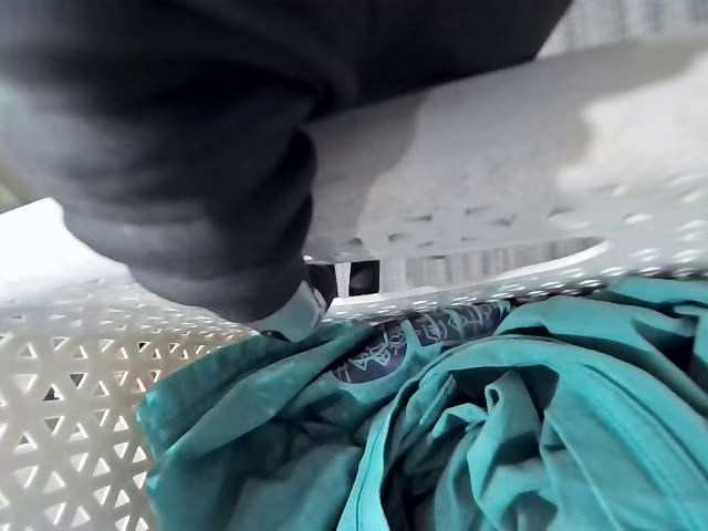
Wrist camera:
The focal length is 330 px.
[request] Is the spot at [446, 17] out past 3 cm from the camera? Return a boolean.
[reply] True
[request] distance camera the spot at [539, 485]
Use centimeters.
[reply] Roughly 11.6 cm.
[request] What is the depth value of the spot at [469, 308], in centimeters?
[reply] Roughly 17.3 cm.
